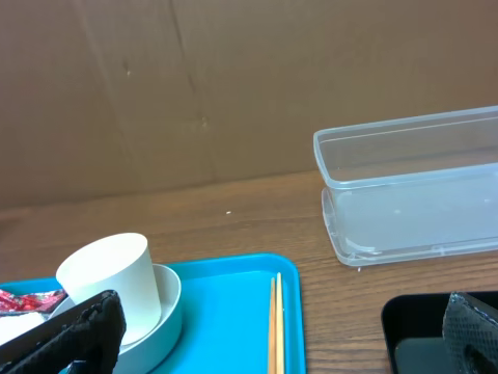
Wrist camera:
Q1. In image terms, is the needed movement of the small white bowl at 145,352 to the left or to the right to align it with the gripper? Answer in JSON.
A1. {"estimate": "right"}

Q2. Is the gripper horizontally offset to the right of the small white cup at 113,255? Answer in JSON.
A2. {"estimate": true}

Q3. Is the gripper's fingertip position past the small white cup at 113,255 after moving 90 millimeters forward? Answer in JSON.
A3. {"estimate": false}

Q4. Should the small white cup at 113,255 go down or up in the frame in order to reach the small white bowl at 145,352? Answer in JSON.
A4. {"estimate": "down"}

